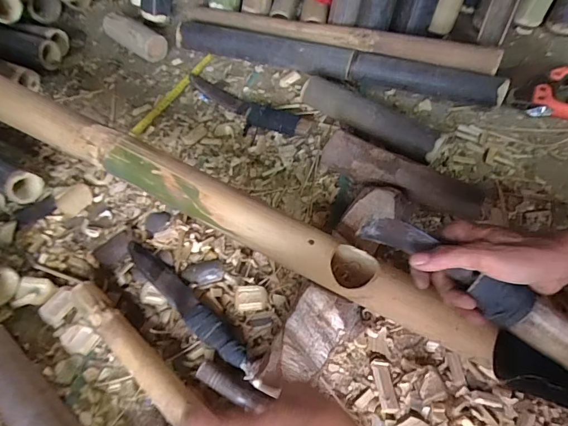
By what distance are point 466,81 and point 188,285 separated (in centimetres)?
58.7

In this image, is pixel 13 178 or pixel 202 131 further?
pixel 202 131

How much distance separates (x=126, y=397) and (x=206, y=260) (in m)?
0.207

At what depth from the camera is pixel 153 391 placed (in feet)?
1.542

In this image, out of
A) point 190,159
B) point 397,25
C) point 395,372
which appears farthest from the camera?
point 397,25

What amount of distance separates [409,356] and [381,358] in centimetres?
3.7

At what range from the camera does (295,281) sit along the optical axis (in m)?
0.573

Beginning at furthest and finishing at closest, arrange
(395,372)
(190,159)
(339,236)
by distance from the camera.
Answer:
1. (190,159)
2. (339,236)
3. (395,372)

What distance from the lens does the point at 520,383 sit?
418mm

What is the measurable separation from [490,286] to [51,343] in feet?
1.828

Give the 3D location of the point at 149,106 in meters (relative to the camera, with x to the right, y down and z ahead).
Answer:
(-0.268, -0.212, 0.782)

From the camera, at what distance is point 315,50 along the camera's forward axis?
0.752m

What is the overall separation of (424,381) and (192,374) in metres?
0.295

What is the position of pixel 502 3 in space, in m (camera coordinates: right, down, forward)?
(0.422, -0.405, 0.760)

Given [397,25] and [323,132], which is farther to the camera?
[397,25]

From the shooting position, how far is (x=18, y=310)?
0.568 metres

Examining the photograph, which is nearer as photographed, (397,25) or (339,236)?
(339,236)

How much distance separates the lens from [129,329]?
519mm

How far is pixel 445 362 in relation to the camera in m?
0.505

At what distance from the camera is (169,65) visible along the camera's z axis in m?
0.842

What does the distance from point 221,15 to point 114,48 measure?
25.3 centimetres

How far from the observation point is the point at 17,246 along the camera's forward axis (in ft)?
2.030

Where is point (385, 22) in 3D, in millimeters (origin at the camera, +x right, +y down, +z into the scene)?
(206, -388, 799)
